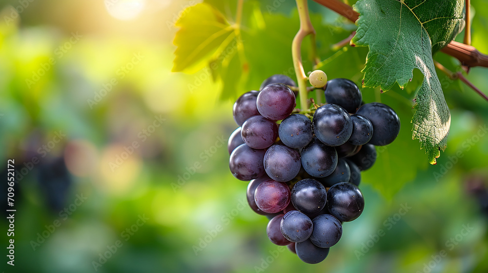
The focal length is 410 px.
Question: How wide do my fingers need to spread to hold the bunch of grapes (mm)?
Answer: 84 millimetres

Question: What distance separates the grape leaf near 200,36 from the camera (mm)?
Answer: 276 millimetres

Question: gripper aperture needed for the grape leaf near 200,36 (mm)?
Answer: 48 millimetres

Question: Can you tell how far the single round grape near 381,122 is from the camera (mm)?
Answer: 192 millimetres

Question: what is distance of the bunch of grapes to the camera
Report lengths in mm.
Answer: 184 millimetres

